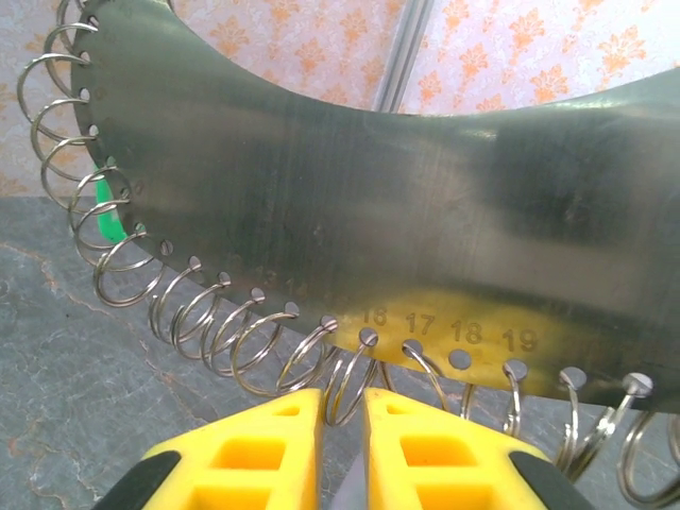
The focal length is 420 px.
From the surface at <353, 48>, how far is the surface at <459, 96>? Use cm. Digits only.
21

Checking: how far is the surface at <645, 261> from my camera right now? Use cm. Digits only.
8

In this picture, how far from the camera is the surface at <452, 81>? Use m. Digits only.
0.73

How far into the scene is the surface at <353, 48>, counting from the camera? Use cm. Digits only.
73

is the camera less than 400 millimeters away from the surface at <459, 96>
nope

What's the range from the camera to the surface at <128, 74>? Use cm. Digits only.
11

